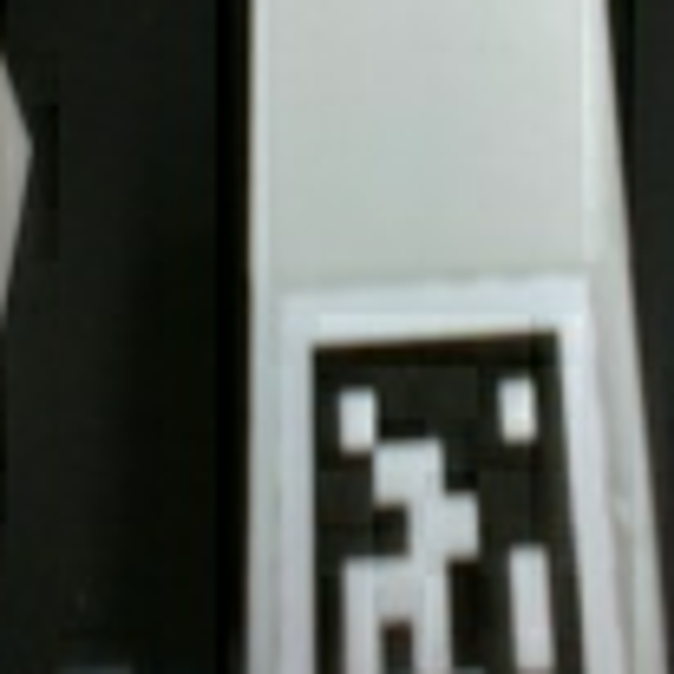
How far off is the spot at (219,3) from whoever took this picture (inches)? A rough figure will do.
The spot at (219,3) sits about 5 inches away.
Give me the range from the camera to the spot at (664,408). [inches] A rough figure will do.
Maybe 4 inches.
distance from camera to the spot at (75,487) (inches)? A rough figure will do.
I'd estimate 4 inches.
What distance separates the spot at (49,219) from the camera (inches)? A rough figure will do.
Looks like 4 inches.
